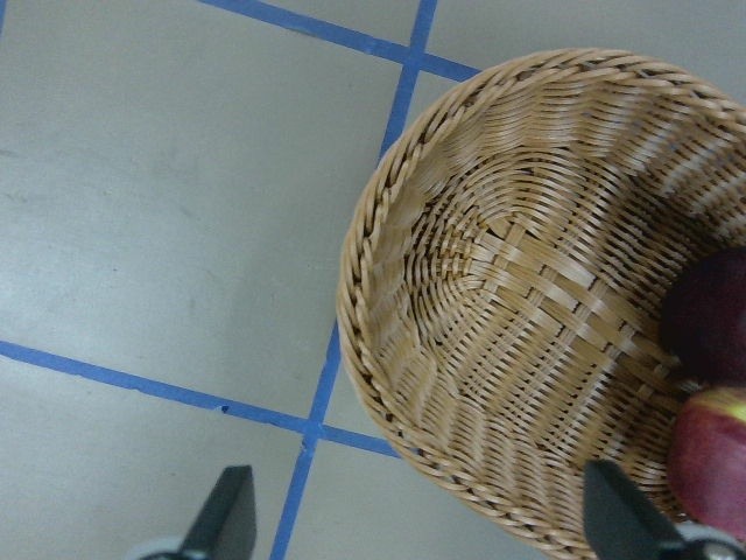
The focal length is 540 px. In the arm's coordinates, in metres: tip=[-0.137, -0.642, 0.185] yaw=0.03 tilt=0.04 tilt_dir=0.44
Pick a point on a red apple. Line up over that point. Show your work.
Red apple: pixel (708, 449)
Going straight down, the gripper lands at: (389, 369)
Offset right in the picture ≈ 0.174 m
Offset up in the picture ≈ -0.052 m
Picture right, in the arm's axes = (cos(yaw), sin(yaw)) = (cos(0.03), sin(0.03)) = (1.000, 0.030)
Picture up, in the arm's axes = (-sin(yaw), cos(yaw)) = (-0.030, 1.000)
Move = offset right × picture right + offset up × picture up = 0.174 × (1.000, 0.030) + (-0.052) × (-0.030, 1.000) = (0.176, -0.047) m
Goal = tip + move = (-0.137, -0.642) + (0.176, -0.047) = (0.039, -0.689) m
Length of the move = √(0.176² + (-0.047)²) = 0.182 m
Lined up before moving (within 0.02 m)? 0.182 ≥ 0.02, so no
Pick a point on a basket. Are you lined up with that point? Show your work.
Basket: pixel (527, 226)
Going straight down, the gripper lands at: (389, 369)
Offset right in the picture ≈ 0.085 m
Offset up in the picture ≈ 0.071 m
Picture right, in the arm's axes = (cos(yaw), sin(yaw)) = (cos(0.03), sin(0.03)) = (1.000, 0.030)
Picture up, in the arm's axes = (-sin(yaw), cos(yaw)) = (-0.030, 1.000)
Move = offset right × picture right + offset up × picture up = 0.085 × (1.000, 0.030) + 0.071 × (-0.030, 1.000) = (0.083, 0.074) m
Goal = tip + move = (-0.137, -0.642) + (0.083, 0.074) = (-0.054, -0.568) m
Length of the move = √(0.083² + 0.074²) = 0.111 m
Lined up (within 0.02 m)? 0.111 ≥ 0.02, so no
